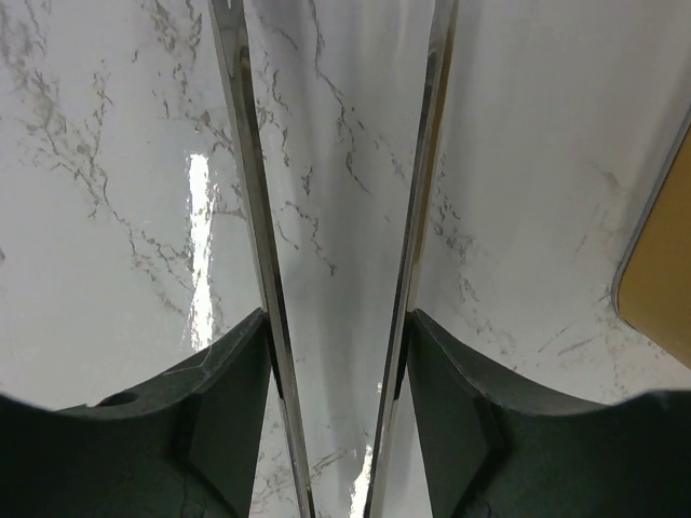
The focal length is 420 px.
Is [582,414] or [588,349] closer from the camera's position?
[582,414]

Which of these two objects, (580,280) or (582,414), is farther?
(580,280)

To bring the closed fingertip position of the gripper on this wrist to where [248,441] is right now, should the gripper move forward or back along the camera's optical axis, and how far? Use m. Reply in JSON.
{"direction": "back", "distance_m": 0.037}

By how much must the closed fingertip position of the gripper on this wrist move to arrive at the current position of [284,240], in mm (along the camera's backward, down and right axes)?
(-6, -28, -20)

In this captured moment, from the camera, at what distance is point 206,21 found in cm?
13.2

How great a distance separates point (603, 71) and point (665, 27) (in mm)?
20

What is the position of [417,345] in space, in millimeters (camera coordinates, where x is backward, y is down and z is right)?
(-129, 26, 23)

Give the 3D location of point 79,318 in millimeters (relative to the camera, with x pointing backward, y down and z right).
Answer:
(-168, 24, -106)

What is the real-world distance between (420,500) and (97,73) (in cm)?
21.7

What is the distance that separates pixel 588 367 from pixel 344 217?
4.59 inches

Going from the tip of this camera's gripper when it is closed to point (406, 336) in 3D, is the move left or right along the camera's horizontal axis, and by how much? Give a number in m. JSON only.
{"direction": "right", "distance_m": 0.024}

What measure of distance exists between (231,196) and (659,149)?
147 millimetres

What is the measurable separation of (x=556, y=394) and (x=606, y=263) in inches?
3.96

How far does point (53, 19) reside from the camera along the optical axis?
0.133 meters

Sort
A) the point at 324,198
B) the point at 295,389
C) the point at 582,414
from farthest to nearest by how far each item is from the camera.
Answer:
the point at 295,389
the point at 324,198
the point at 582,414

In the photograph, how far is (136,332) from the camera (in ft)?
0.556

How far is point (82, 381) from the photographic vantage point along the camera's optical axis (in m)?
0.178

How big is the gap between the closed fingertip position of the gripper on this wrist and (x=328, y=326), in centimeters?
1.8

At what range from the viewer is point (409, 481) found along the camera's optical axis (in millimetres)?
191

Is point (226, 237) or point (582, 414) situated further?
point (226, 237)

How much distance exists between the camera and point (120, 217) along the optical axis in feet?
0.504

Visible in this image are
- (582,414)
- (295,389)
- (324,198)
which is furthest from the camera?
(295,389)

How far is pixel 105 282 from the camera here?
162 mm

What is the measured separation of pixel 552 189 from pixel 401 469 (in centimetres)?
13.5

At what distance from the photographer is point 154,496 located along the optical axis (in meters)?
0.063

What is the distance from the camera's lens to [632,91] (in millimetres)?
135

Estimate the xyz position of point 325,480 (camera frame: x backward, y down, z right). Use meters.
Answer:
(-0.192, 0.101, -0.008)
